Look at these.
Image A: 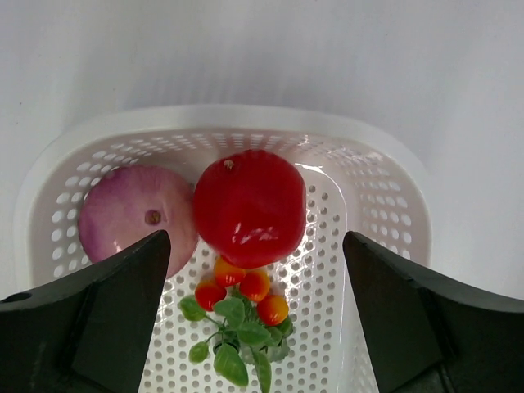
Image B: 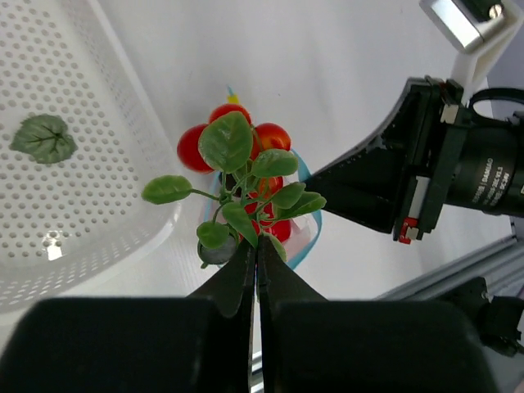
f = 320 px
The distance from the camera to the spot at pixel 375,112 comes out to fifty-five centimetres.
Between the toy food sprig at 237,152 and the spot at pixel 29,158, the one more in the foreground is the toy food sprig at 237,152.
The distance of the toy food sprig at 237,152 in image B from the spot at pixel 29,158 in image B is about thirty-two centimetres.
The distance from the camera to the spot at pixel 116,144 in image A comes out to eighteen centimetres.
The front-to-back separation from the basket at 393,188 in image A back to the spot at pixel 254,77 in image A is four centimetres.
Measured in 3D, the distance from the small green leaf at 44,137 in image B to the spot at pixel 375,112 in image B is forty-eight centimetres.
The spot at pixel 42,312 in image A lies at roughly six centimetres from the camera.
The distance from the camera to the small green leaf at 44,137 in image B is thirty-five centimetres.
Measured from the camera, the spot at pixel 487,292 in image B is sixty-six centimetres away.
